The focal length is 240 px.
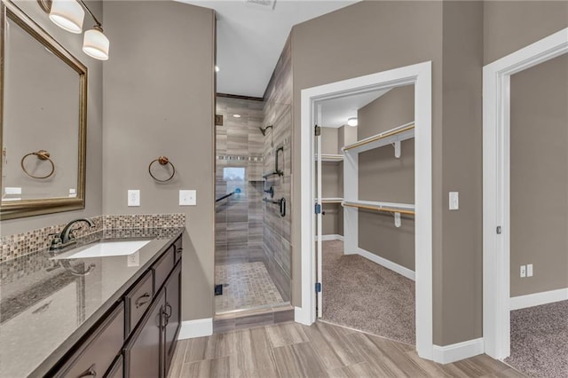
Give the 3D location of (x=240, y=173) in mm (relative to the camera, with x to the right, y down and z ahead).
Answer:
(-550, -199, 3086)

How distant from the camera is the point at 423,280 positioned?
180 cm

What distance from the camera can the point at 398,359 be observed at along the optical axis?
1763mm

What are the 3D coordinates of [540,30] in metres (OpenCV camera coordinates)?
(1.60, -0.99, 1.51)

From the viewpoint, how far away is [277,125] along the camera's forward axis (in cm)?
284

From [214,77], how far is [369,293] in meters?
2.84

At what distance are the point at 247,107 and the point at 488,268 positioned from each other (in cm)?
306

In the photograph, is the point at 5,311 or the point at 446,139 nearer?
the point at 5,311

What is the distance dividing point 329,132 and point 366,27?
11.7 ft

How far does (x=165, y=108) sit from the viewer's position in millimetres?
2035

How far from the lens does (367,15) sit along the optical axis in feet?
6.66

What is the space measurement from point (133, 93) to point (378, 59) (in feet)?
6.61

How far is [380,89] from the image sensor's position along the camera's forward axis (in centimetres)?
203

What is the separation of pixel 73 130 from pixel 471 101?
2.78m

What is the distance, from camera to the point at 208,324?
208cm

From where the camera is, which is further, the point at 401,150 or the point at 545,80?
the point at 401,150

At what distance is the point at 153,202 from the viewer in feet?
6.55

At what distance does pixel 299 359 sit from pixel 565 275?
3.06 metres

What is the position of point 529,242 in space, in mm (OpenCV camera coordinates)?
(2532, 554, 2490)

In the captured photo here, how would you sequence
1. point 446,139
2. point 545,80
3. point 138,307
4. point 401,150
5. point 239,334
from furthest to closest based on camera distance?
point 401,150 → point 545,80 → point 239,334 → point 446,139 → point 138,307

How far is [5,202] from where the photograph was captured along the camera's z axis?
1.11 m

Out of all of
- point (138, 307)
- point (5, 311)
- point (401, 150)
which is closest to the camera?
point (5, 311)

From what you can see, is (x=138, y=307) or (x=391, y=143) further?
(x=391, y=143)
